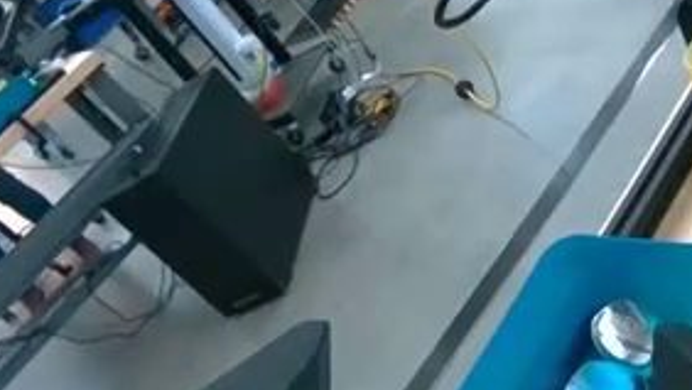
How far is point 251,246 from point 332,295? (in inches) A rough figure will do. about 12in
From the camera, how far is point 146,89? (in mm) about 3414mm
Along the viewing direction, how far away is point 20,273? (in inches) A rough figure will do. about 104in
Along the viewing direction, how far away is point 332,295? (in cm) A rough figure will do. about 236cm
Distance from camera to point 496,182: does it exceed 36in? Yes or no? yes
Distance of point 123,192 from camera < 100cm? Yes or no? no
